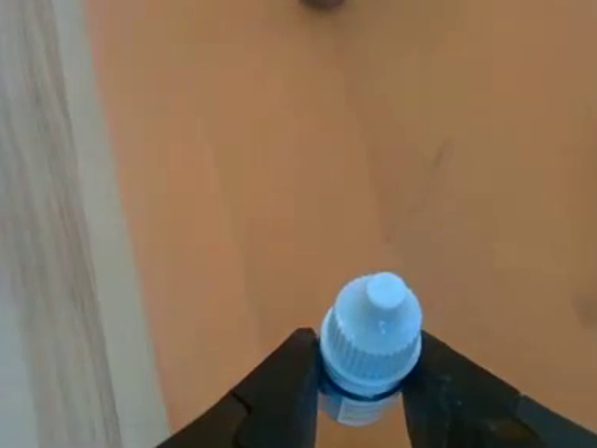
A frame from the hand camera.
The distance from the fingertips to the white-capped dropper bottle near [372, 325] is 29 millimeters.
